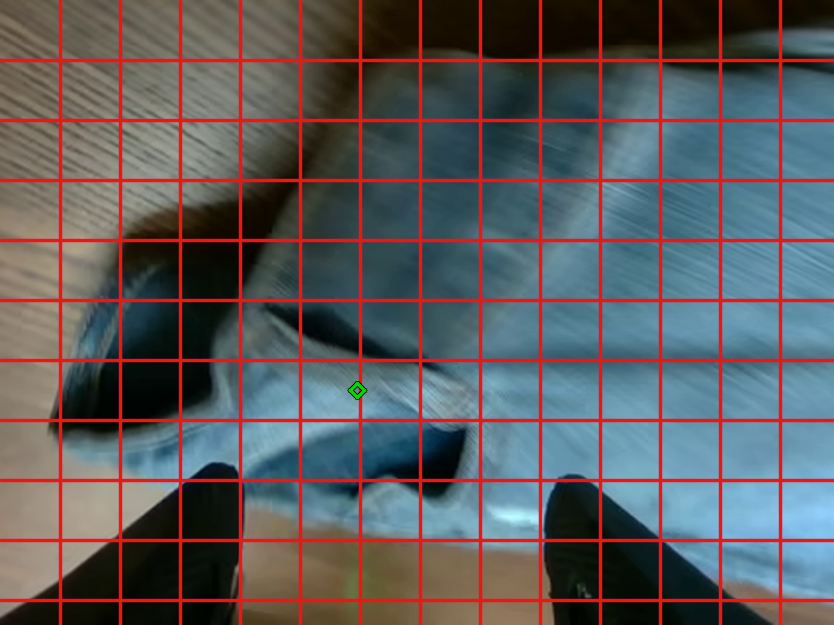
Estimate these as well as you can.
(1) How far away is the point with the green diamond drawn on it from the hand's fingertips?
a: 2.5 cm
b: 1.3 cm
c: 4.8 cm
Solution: c
